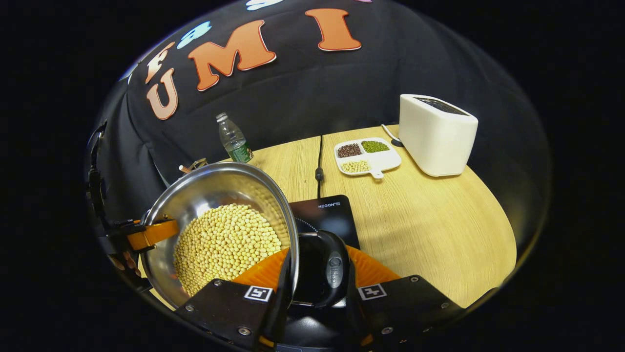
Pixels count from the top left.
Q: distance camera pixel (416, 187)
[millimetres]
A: around 271 mm
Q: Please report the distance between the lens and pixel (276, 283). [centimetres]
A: around 7 cm
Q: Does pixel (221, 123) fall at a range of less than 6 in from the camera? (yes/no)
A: no
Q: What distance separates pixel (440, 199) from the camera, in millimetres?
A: around 228 mm
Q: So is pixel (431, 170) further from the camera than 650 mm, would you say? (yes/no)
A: no
